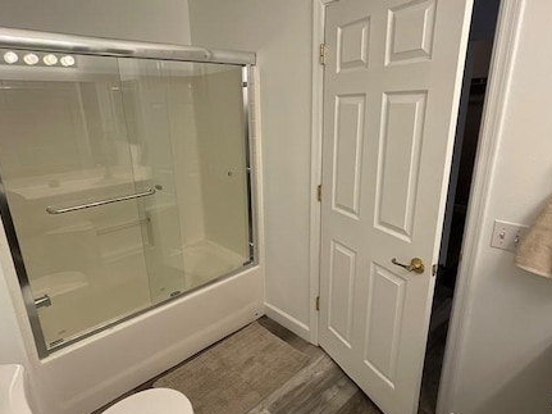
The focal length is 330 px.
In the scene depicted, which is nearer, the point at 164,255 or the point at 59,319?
the point at 59,319

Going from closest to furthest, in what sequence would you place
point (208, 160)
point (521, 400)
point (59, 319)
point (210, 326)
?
point (521, 400), point (59, 319), point (210, 326), point (208, 160)

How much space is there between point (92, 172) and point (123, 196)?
0.24m

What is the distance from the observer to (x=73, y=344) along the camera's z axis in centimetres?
150

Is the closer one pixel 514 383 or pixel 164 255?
pixel 514 383

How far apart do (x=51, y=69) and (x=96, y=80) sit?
0.23 meters

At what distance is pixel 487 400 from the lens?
140cm

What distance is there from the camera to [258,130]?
2.02 metres

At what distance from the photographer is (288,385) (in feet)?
5.86

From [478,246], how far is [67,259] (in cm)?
220

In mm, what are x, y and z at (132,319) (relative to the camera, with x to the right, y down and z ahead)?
(-760, 592, 1682)

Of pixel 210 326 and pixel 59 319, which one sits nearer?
pixel 59 319

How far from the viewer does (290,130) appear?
72.8 inches

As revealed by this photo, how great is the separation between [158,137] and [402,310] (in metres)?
1.79

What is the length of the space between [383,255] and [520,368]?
62cm

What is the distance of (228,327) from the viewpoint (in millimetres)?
2150

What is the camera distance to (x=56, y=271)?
1898mm

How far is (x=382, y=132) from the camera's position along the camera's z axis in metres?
1.33

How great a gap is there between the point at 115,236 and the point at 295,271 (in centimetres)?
124

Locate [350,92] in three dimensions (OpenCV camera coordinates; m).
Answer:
(0.32, -0.50, 1.45)

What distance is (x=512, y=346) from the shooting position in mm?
1278

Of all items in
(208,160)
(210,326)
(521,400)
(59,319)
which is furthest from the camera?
(208,160)

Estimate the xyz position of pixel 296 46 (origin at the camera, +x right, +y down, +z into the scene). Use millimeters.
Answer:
(99, -829, 1693)
